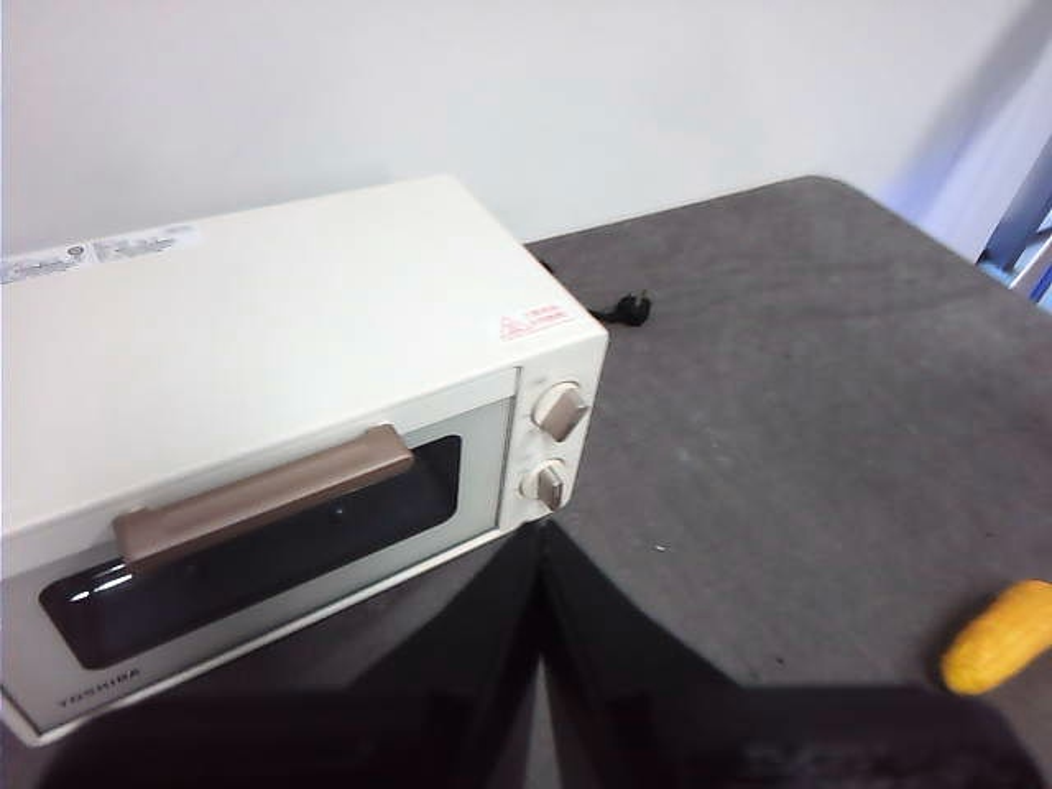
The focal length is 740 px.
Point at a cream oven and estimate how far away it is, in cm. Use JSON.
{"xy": [275, 410], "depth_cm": 37.2}
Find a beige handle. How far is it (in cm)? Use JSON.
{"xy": [199, 521], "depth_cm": 33.7}
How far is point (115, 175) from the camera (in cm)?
59.3
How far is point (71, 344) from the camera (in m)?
0.387
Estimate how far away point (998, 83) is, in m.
1.174
